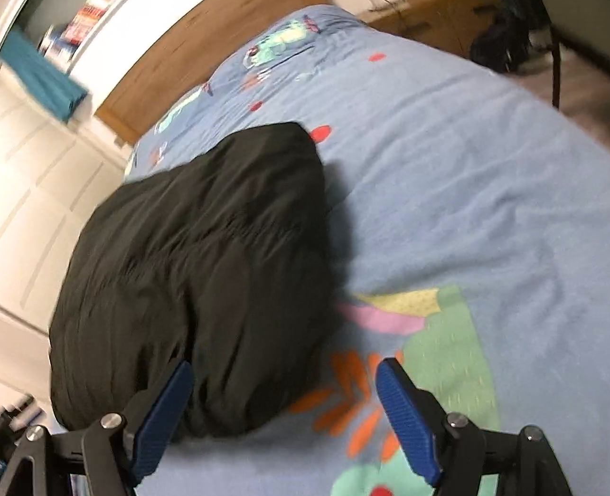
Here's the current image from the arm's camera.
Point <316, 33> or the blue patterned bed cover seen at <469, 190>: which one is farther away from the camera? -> Point <316, 33>.
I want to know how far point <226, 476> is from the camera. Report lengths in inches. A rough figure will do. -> 9 inches.
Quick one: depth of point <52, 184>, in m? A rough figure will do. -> 1.25 metres.
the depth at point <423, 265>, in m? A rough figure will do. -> 0.24 metres.
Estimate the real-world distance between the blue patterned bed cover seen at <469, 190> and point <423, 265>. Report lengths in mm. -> 97 millimetres.
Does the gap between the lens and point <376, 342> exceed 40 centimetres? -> No.
